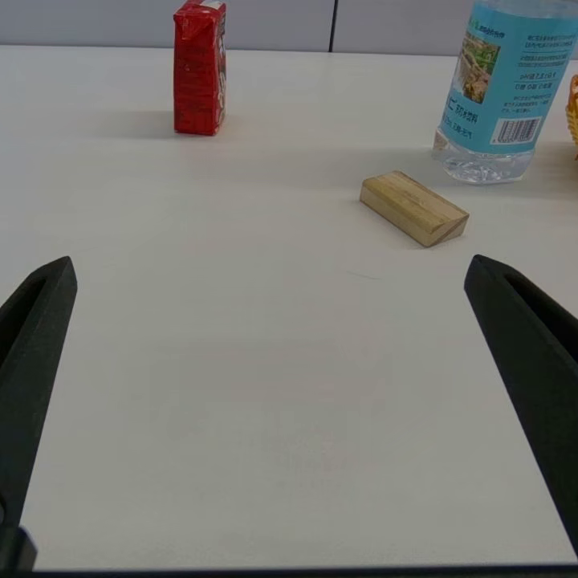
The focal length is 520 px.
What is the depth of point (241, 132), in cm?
42.1
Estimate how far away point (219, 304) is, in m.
0.260
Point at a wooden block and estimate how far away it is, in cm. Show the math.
Location: (413, 207)
Opposite edges: (364, 180), (457, 236)
Size in the image = sqrt((457 - 364)^2 + (236 - 180)^2) = 109 px
True size: about 6.6 cm
Depth = focal length * true size / size in the image = 520 * 6.6 / 109 = 31.5 cm
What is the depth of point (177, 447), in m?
0.197
